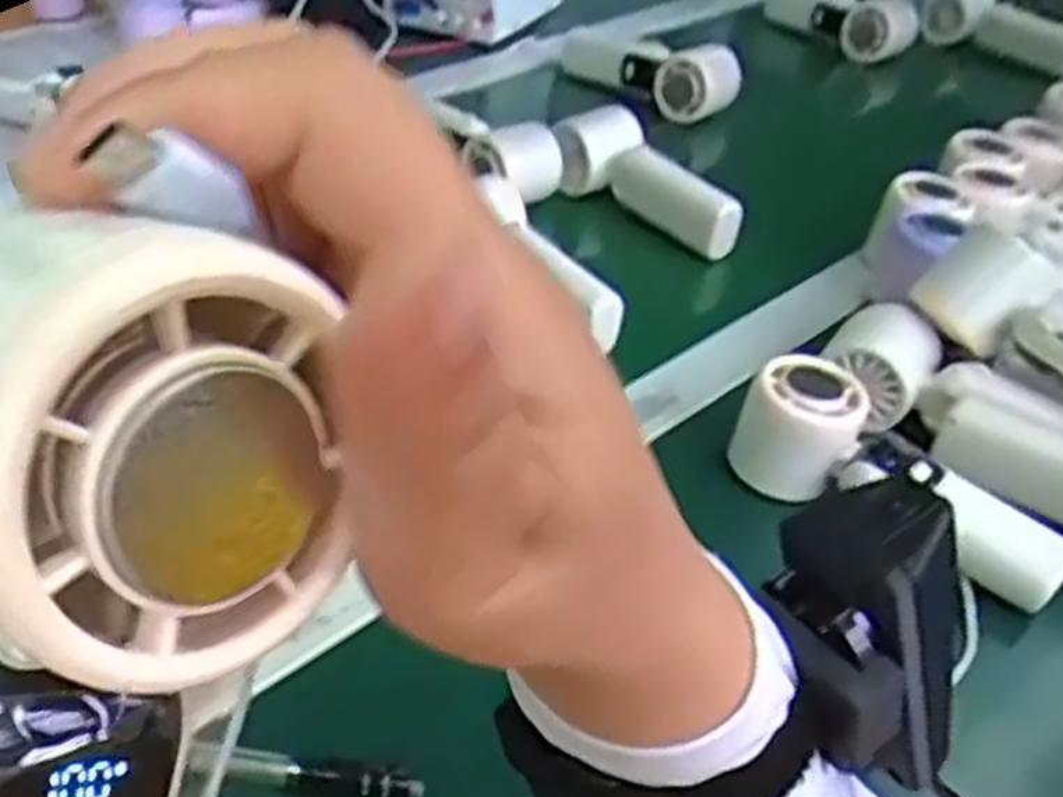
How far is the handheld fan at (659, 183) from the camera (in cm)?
79.2
